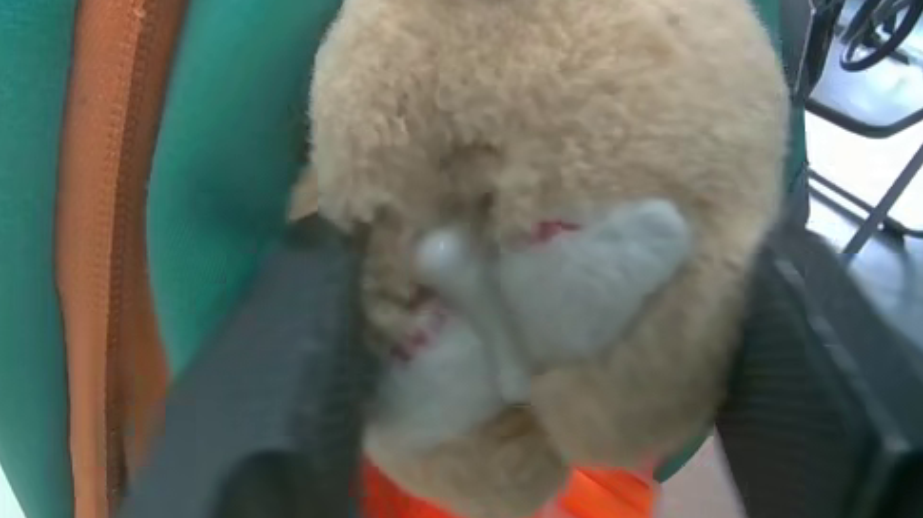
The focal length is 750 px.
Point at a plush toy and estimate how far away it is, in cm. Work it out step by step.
Location: (552, 122)
Edges: (311, 121), (753, 263)
Apparent size = sqrt((753 - 311)^2 + (263 - 121)^2) = 464 px
Actual size: about 5.0 cm
Depth = focal length * actual size / apparent size = 750 * 5.0 / 464 = 8.1 cm
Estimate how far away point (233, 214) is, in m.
0.092
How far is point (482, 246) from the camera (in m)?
0.080
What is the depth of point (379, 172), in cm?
8.0
